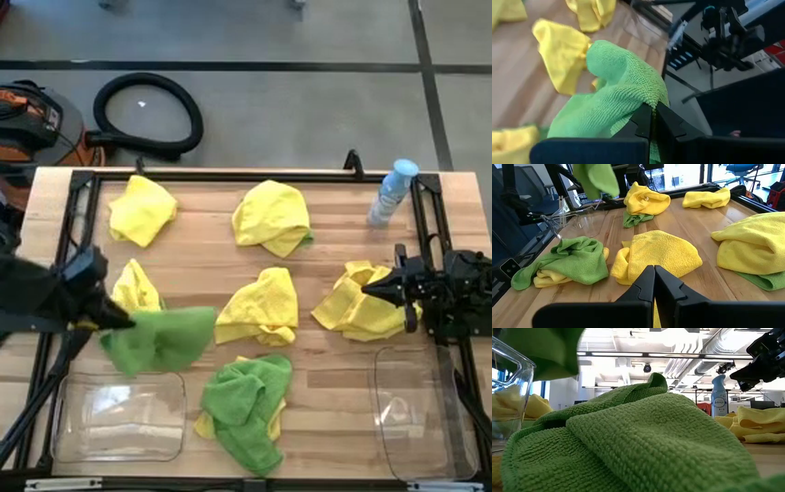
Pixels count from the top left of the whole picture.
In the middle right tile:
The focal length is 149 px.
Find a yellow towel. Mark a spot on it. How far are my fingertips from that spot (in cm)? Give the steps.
Where the fingertips would meet: pixel (655, 271), depth ~ 10.9 cm
Yellow towel: pixel (661, 253), depth ~ 29.9 cm
Ahead = object depth - fingertip depth = 29.9 - 10.9 = 19.0 cm
Right of the fingertips ~ 3.0 cm
Down from the fingertips ~ -0.4 cm
Total distance = sqrt(ahead**2 + right**2 + down**2) = sqrt(19.0**2 + 3.0**2 + (-0.4)**2) = 19.2 cm
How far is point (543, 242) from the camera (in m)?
0.554
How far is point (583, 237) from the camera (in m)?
0.398
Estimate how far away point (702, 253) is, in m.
0.360
